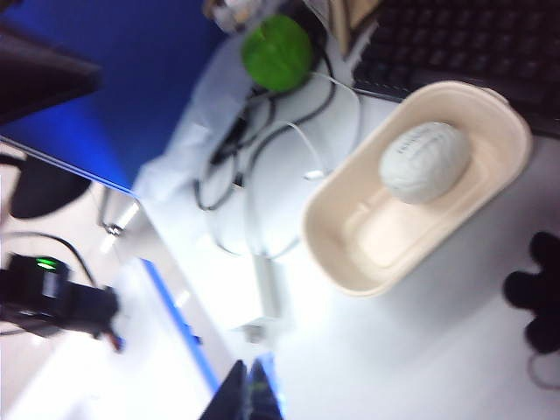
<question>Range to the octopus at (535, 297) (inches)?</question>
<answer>Depth: 9.0 in.</answer>
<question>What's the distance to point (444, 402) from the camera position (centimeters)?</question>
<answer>About 28.5 cm from the camera.</answer>
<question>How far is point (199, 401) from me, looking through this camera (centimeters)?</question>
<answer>Maybe 41.7 cm.</answer>
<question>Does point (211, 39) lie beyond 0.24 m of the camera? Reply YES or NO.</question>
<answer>YES.</answer>
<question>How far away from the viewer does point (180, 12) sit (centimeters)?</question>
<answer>Approximately 52.5 cm.</answer>
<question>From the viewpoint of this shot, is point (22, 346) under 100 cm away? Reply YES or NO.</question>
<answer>NO.</answer>
